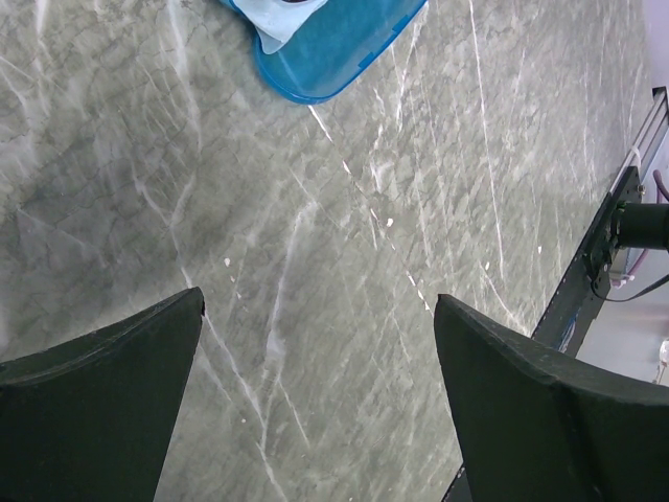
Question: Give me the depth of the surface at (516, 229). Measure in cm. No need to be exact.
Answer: 42 centimeters.

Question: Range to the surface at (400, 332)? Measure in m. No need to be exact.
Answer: 0.32 meters.

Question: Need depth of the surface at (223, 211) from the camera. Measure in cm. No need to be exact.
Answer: 22 centimeters.

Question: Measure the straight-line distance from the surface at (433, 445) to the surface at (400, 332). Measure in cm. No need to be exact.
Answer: 12 centimeters.

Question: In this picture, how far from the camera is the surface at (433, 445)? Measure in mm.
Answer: 365 millimeters.

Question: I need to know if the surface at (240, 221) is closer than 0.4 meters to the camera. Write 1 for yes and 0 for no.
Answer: 1

